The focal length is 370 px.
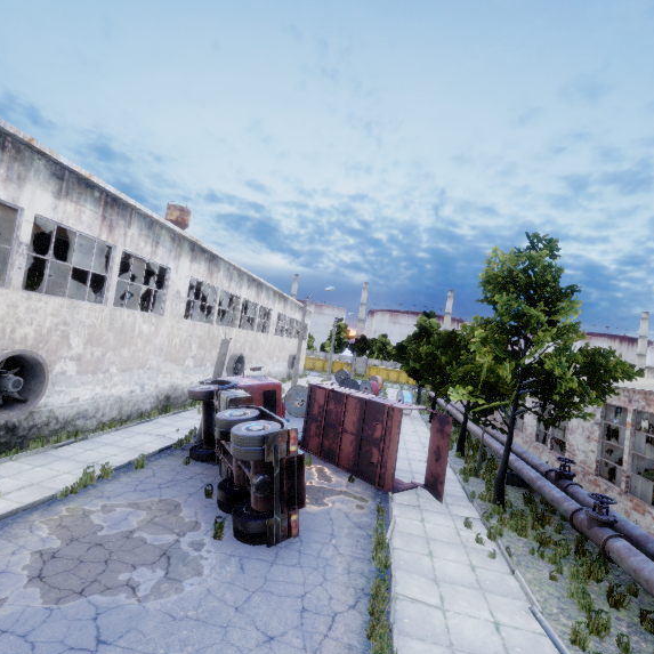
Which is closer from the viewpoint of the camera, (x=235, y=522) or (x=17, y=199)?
(x=235, y=522)

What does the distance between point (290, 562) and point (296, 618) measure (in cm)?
169

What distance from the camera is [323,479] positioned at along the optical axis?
1375cm

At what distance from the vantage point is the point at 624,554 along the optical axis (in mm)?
8516

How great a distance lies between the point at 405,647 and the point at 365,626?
2.47 feet

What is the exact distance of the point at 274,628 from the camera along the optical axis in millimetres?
6342

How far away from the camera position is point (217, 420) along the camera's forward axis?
10211mm

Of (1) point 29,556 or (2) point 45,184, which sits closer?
(1) point 29,556

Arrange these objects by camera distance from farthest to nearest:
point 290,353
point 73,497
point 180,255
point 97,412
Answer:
point 290,353 > point 180,255 > point 97,412 > point 73,497

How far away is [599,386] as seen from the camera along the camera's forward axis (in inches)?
459

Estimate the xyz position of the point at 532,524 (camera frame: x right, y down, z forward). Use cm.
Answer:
(669, 644, 1192)

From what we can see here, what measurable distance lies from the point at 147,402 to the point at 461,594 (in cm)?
1675

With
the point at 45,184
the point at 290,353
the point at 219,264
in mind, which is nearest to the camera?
the point at 45,184

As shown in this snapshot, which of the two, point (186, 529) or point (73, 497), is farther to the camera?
point (73, 497)

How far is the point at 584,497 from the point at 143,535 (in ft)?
44.0

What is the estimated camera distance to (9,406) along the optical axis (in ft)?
39.0

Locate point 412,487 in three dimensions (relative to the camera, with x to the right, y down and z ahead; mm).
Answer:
(3260, 6145, 13915)

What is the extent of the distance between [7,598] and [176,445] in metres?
8.75

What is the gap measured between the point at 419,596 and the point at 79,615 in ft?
20.8

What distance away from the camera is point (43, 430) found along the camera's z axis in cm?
1333

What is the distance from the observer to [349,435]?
49.3 feet

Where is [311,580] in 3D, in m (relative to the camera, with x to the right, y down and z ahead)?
(-0.34, 5.42, 7.78)

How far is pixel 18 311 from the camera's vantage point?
11.9 m
